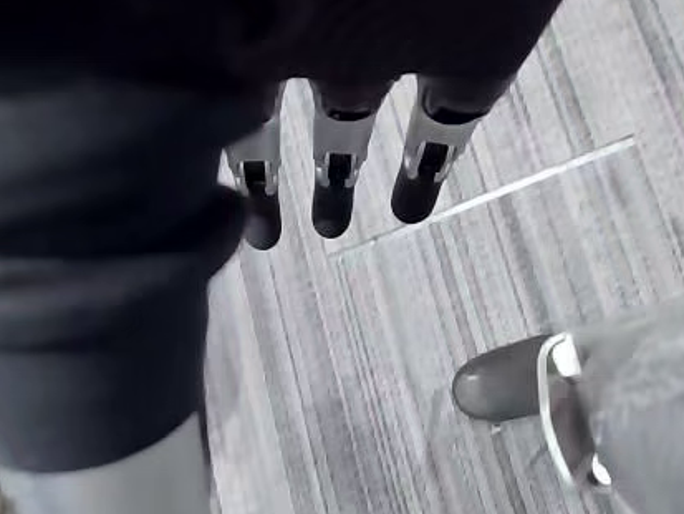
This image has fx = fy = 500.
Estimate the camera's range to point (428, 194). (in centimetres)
It's roughly 16.8 cm from the lens.
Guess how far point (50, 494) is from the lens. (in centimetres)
Estimated at 5.8 cm.
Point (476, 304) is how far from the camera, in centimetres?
About 54.6 cm.
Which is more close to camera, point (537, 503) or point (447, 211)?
It looks like point (537, 503) is nearer.
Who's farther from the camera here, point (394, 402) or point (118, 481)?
point (394, 402)
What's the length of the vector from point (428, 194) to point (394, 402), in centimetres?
approx 42.9 cm
